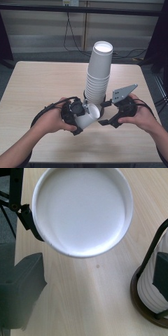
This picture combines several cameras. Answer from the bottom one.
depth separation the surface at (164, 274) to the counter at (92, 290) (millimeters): 165
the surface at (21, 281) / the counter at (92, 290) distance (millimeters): 193
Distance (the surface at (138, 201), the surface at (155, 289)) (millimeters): 242
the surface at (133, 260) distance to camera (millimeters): 275
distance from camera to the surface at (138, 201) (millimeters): 354
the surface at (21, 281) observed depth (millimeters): 68
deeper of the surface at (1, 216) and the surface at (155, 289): surface at (1, 216)
